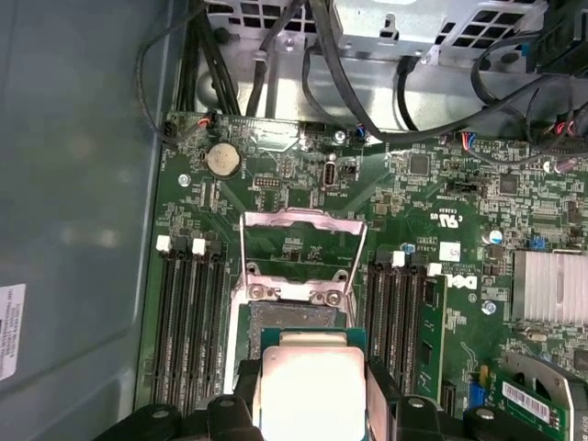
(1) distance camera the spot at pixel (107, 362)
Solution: about 18.4 centimetres
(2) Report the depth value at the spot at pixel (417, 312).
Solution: about 21.9 centimetres
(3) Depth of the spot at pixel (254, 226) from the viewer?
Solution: about 22.5 centimetres
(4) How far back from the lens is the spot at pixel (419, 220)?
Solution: about 22.8 centimetres
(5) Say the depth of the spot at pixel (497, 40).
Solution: about 23.2 centimetres
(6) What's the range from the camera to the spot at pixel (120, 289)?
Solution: about 19.3 centimetres
